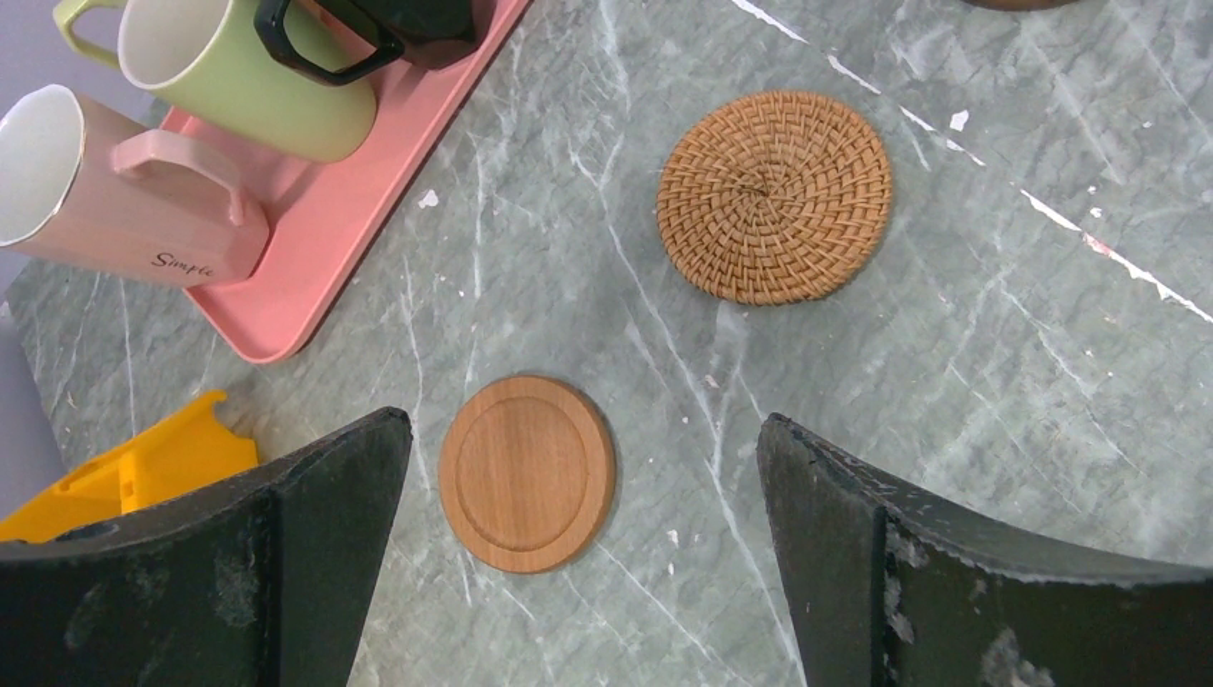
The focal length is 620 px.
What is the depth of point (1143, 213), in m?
0.22
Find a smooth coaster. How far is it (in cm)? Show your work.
Pixel: (528, 454)
Endpoints: (527, 377), (527, 573)
Apparent size = 573 - 377 = 196 px
Physical size ~ 8.8 cm
Distance = focal length * physical size / apparent size = 620 * 8.8 / 196 = 27.8 cm
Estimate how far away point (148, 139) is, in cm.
28.0
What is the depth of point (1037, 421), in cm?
21.8
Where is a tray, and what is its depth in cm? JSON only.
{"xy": [331, 201], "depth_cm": 37.0}
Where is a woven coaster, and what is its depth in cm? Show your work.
Pixel: (777, 185)
Endpoints: (658, 198), (890, 198)
Apparent size = 890 - 658 = 232 px
Physical size ~ 9.8 cm
Distance = focal length * physical size / apparent size = 620 * 9.8 / 232 = 26.2 cm
